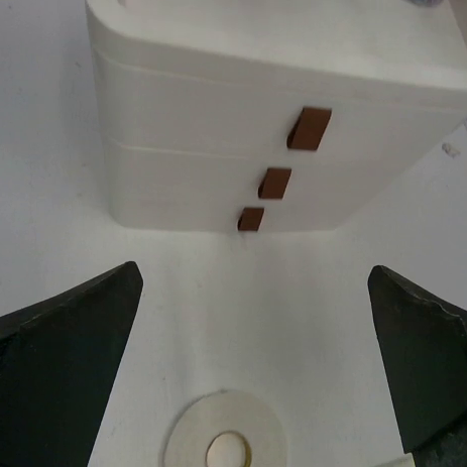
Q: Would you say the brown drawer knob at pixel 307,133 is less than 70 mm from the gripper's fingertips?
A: No.
